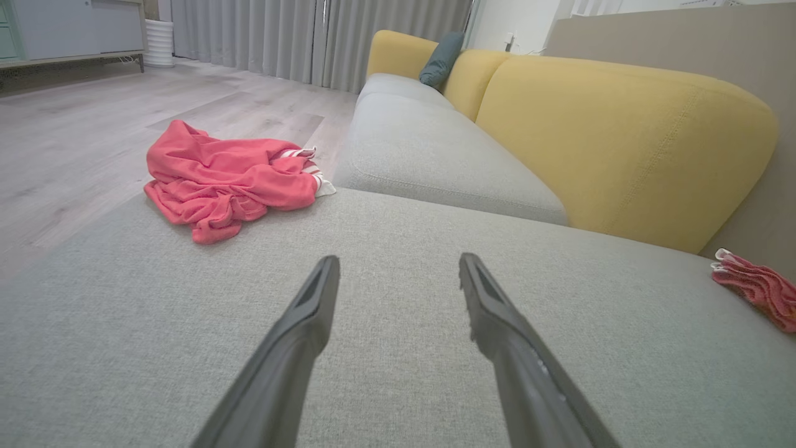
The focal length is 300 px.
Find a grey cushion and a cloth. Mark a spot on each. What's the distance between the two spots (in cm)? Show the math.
Grey cushion: at (421, 156), depth: about 72.2 cm
Cloth: at (258, 184), depth: about 33.1 cm
Offset in the image plane: about 24.8 cm
Depth offset = 72.2 - 33.1 = 39.1 cm
Straight-line distance = sqrt(offset in the image plane^2 + depth offset^2) = sqrt(24.8^2 + 39.1^2) = 46.3 cm
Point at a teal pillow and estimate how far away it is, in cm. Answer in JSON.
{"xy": [435, 72], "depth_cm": 226.6}
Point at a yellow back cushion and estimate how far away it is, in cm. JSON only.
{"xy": [645, 140], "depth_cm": 61.5}
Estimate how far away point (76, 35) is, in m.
1.693
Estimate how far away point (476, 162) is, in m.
0.767
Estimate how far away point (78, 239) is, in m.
0.278
